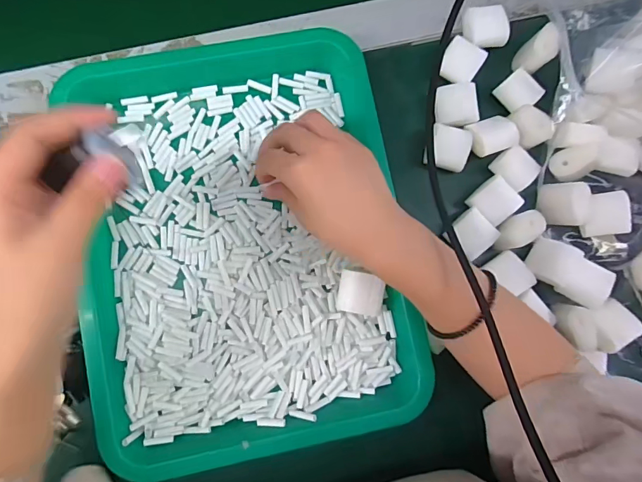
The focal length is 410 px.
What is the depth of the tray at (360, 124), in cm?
33.7
